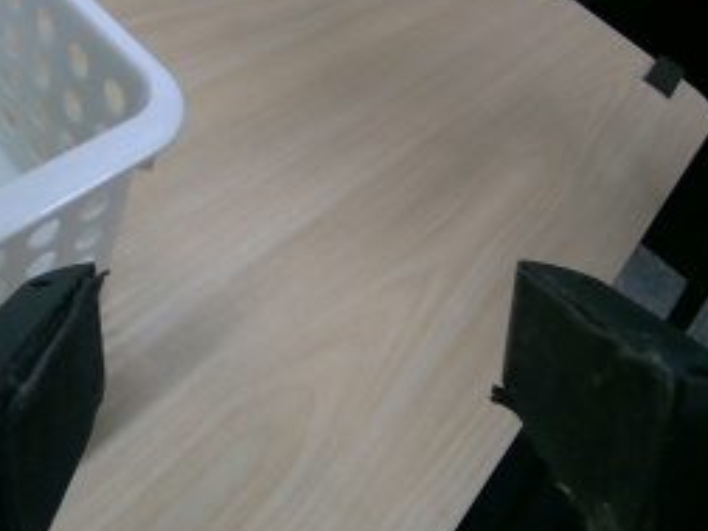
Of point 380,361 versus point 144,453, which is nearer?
point 144,453

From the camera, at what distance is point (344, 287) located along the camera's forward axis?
23.8cm

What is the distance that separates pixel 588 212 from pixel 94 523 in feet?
0.897

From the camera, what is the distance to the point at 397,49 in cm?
34.6

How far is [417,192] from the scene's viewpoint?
0.286m

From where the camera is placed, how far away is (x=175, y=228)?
0.719 feet

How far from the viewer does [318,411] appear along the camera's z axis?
20.5 cm

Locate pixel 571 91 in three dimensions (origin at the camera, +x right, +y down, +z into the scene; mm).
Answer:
(131, -107, 395)

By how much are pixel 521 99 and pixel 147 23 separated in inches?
8.38

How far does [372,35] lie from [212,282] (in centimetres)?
19.6

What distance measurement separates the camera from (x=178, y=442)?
7.03 inches

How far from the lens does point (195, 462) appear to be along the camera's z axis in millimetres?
178

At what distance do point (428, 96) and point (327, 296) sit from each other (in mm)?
150

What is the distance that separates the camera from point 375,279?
247mm

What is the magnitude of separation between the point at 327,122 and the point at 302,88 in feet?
0.076

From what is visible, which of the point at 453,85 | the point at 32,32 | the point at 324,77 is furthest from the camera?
the point at 453,85

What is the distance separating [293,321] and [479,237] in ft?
0.351

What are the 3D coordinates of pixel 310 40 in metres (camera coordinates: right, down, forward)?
(-0.023, -0.118, 0.317)

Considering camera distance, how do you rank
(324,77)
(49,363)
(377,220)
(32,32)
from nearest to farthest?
(49,363) < (32,32) < (377,220) < (324,77)

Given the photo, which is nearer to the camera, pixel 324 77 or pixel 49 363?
pixel 49 363

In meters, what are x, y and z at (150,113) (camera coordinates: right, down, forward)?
(-0.046, -0.034, 0.132)

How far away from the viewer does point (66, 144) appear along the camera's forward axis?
6.80 inches

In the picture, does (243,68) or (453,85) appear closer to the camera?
(243,68)
